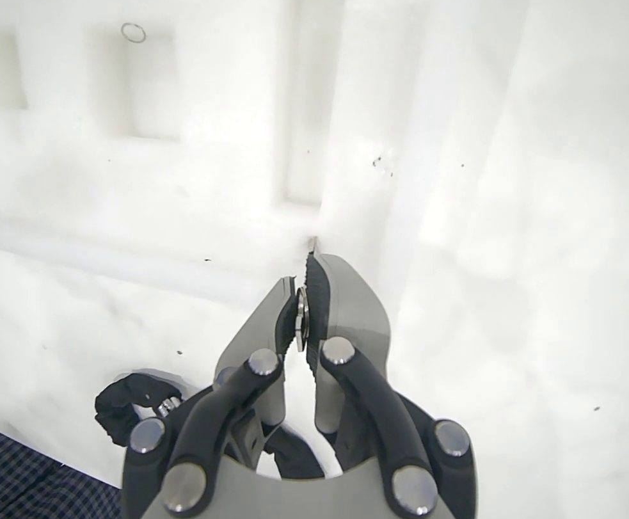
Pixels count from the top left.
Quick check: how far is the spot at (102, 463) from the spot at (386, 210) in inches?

18.8 inches

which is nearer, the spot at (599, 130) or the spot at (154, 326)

The spot at (599, 130)

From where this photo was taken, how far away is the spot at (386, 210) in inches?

5.6 inches

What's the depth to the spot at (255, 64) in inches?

5.3 inches

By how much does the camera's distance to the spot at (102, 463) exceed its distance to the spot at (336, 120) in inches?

9.1 inches

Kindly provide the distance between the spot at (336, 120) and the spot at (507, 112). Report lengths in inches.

3.3 inches

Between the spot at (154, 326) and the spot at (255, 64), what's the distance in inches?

8.4 inches

